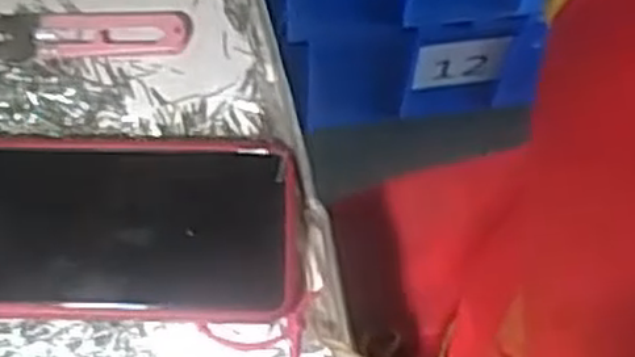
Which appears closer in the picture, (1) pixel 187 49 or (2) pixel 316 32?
(1) pixel 187 49

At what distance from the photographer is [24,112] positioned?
42.6 centimetres

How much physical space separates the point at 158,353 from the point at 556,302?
0.569 feet

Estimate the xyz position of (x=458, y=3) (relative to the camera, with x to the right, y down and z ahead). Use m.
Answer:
(0.132, -0.166, 0.926)

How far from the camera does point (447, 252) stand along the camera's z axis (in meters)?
0.43

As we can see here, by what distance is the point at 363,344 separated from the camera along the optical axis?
0.43m

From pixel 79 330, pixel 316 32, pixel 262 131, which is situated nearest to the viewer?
pixel 79 330

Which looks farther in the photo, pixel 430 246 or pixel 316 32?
pixel 316 32

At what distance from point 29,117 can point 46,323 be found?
3.83 inches

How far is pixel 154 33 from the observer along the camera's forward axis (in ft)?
1.45

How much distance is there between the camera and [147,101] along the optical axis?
43.2 cm

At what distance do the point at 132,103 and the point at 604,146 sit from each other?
9.47 inches

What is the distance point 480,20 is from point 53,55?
23.48 inches

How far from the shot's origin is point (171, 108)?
43.2 centimetres

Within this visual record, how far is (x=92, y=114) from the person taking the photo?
42.9 centimetres

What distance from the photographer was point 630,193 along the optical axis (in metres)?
0.24

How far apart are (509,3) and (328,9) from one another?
173 millimetres

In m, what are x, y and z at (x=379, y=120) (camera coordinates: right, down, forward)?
(0.072, -0.069, 1.154)

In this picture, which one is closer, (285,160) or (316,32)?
(285,160)

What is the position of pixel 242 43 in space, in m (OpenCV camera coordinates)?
(-0.035, -0.063, 0.448)

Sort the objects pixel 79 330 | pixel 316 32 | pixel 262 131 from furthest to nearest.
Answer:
pixel 316 32, pixel 262 131, pixel 79 330

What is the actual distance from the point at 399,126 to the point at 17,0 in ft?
2.48

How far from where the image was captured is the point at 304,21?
3.035 ft
